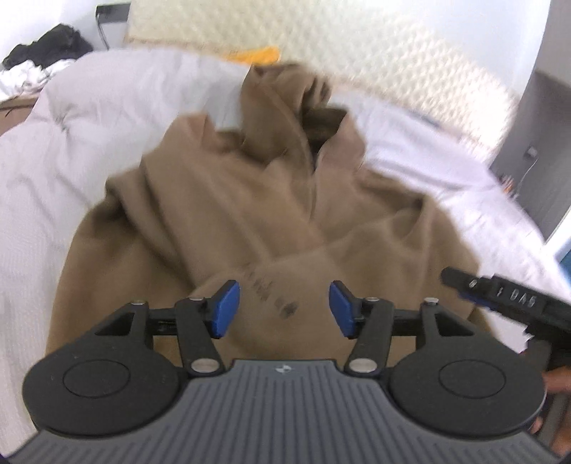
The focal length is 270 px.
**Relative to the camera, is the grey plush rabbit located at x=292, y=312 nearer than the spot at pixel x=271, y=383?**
This photo doesn't show any grey plush rabbit.

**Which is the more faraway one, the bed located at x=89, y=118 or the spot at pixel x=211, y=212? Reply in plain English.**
The farther one is the bed located at x=89, y=118.

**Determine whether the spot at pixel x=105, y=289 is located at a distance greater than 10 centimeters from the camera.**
Yes

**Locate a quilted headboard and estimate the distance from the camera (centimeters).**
x=393, y=54, 82.5 centimeters

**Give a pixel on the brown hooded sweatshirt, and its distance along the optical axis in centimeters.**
x=271, y=200, 32.3 centimeters

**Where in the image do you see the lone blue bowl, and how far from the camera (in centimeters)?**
No lone blue bowl in view, so I can't say.

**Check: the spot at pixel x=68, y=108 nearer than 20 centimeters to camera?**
No

